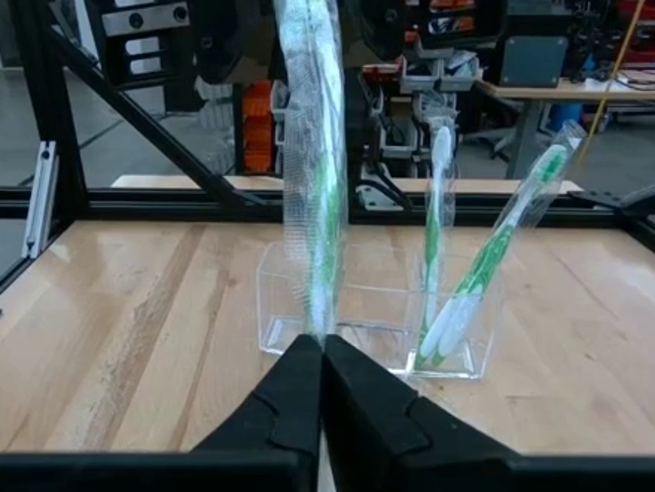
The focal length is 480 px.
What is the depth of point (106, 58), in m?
0.216
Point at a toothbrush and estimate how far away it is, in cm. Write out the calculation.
Position in the image: (454, 319)
Edge pixels: (430, 358), (559, 145)
Span in the image = √((559 - 430)² + (358 - 145)²) = 249 px
Actual span ≈ 17.7 cm
Depth = focal length × actual span / span in the image = 480 × 17.7 / 249 = 34.1 cm
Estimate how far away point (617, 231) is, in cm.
59.7
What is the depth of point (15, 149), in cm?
314.3
